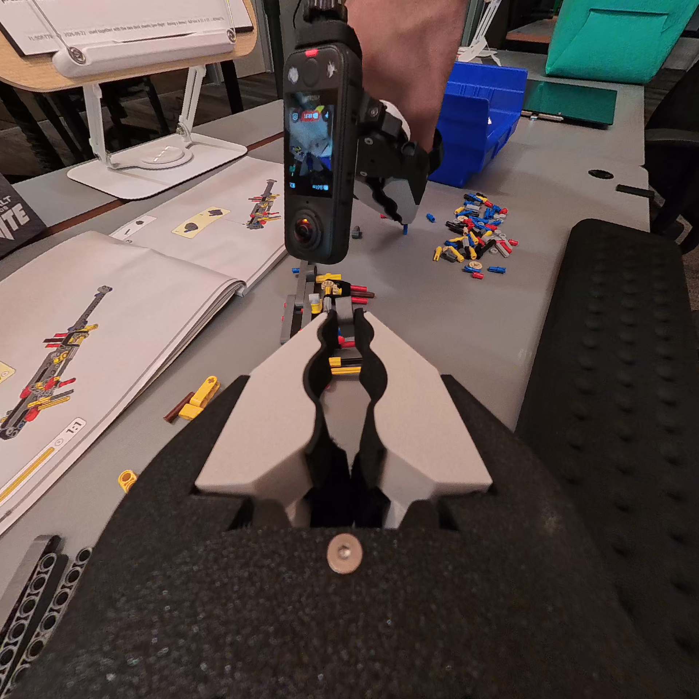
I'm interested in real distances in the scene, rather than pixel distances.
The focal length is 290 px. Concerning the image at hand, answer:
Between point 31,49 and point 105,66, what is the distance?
2.05 inches

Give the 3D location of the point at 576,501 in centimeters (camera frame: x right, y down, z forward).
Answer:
(11.6, 7.8, 15.0)

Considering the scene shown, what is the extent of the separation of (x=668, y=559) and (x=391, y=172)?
27.1 cm

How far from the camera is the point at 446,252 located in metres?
0.311

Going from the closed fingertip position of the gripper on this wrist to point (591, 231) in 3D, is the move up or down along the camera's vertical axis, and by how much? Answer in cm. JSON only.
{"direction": "up", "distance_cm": 11.3}

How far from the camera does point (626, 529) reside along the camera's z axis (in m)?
0.142

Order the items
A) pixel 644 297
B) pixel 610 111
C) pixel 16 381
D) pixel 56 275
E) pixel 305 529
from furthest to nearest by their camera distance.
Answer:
pixel 610 111
pixel 56 275
pixel 644 297
pixel 16 381
pixel 305 529

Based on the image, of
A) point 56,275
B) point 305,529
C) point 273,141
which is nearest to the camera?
point 305,529

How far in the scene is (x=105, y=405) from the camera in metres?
0.198

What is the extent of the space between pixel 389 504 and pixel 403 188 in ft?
0.772

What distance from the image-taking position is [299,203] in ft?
0.595

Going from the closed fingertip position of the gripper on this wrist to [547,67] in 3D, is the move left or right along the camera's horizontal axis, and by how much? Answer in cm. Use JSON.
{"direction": "right", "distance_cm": 62.6}

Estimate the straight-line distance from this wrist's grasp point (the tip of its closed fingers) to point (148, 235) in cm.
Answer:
30.2

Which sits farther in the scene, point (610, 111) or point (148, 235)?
point (610, 111)

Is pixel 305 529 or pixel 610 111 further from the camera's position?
pixel 610 111

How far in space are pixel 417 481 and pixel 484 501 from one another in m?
0.014

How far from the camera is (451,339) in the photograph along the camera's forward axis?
244 millimetres

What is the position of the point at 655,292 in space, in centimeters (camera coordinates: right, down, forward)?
(26.4, -4.9, 25.3)

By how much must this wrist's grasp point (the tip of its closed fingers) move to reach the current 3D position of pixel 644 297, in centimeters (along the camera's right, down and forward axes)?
(25.0, -2.9, 9.6)

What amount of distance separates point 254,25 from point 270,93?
387.1cm

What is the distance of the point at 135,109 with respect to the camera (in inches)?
98.61

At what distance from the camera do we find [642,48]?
82.2 centimetres

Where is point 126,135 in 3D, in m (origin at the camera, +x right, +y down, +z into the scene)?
(-1.511, -1.452, 1.988)

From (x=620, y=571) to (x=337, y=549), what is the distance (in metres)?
0.162

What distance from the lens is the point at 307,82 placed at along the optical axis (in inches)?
6.11

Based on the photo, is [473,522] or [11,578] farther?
[11,578]

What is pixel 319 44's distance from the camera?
0.497 feet
